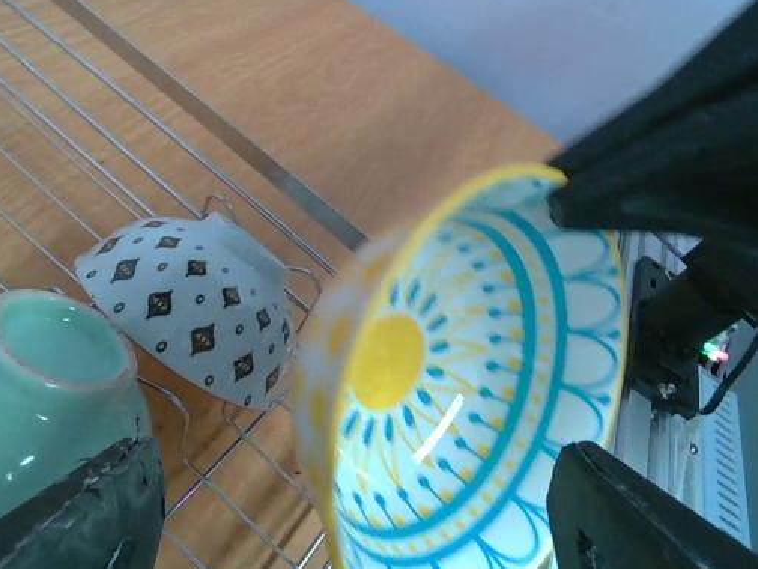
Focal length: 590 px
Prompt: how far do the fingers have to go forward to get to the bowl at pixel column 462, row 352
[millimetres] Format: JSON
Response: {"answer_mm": 89}

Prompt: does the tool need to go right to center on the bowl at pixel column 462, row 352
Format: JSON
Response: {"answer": true}

